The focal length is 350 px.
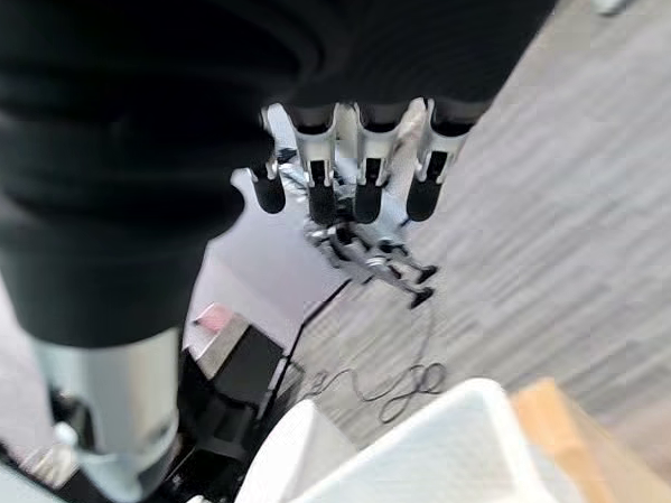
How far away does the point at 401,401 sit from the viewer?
1470 millimetres

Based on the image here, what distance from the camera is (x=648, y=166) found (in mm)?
1289

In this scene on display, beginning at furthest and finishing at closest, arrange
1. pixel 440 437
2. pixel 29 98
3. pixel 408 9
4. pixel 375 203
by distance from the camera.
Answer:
1. pixel 440 437
2. pixel 375 203
3. pixel 408 9
4. pixel 29 98

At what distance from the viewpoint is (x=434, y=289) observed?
1921 mm

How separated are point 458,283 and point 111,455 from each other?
5.996 feet

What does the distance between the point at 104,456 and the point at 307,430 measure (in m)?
0.986

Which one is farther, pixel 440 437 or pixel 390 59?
pixel 440 437

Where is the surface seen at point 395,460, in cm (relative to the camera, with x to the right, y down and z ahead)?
(6.4, 22.4, 37.4)

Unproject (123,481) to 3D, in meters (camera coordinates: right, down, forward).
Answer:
(-0.043, 0.047, 0.069)

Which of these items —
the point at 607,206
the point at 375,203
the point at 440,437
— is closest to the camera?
the point at 375,203

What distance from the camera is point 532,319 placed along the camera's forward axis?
1.218 m

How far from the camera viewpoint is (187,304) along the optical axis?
67 millimetres

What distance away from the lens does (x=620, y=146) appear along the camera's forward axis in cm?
150.7

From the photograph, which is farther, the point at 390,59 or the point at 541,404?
the point at 541,404

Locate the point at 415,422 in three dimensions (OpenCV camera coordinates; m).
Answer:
(0.080, 0.173, 0.355)

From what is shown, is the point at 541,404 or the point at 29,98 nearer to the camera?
the point at 29,98

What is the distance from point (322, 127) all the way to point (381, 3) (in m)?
0.078

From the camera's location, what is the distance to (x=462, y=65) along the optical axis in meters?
0.081

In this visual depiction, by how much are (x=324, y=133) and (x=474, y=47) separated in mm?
77

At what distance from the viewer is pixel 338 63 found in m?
0.070

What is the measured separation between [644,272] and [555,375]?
37.5 cm

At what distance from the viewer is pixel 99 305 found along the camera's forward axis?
0.178 feet

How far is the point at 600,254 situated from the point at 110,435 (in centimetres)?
143.9
